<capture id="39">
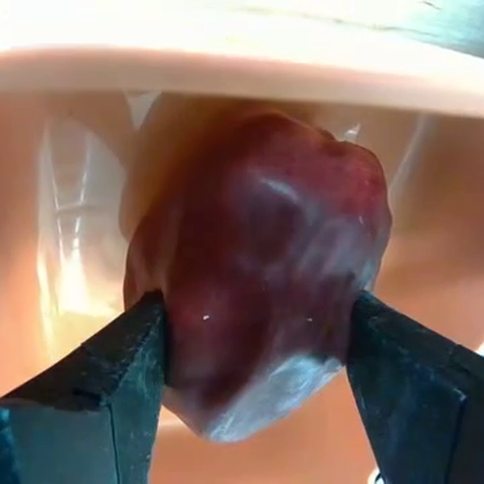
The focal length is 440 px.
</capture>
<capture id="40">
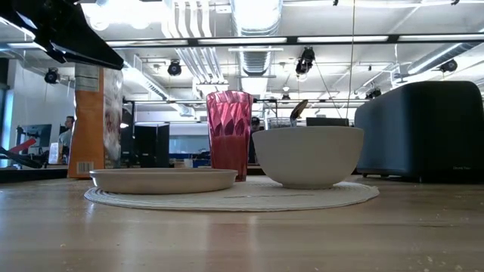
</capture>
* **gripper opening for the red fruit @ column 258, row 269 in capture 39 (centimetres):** 5.7
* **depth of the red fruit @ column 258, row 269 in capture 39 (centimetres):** 9.0
